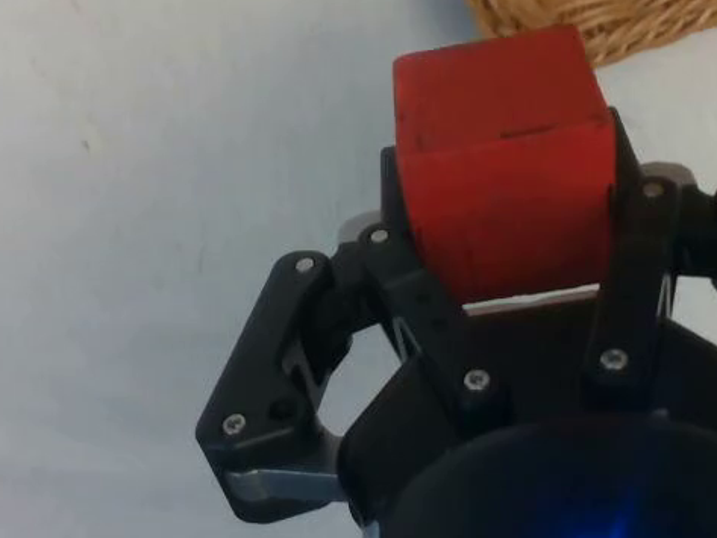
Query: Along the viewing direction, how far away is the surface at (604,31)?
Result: 35.4 cm
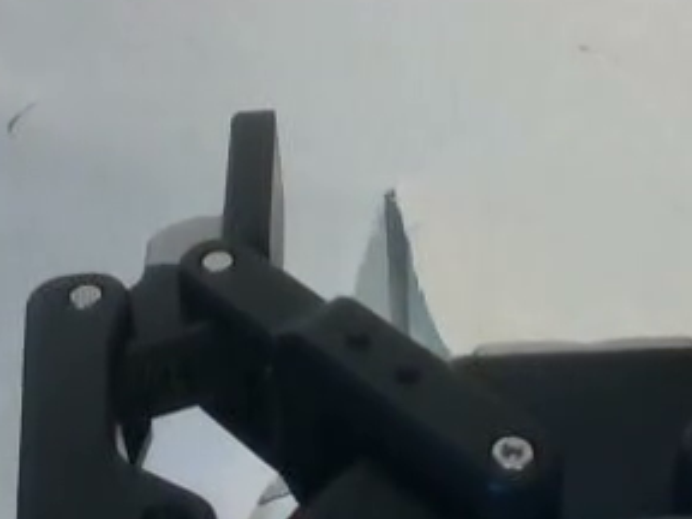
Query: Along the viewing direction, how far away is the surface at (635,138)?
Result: 61.5 cm
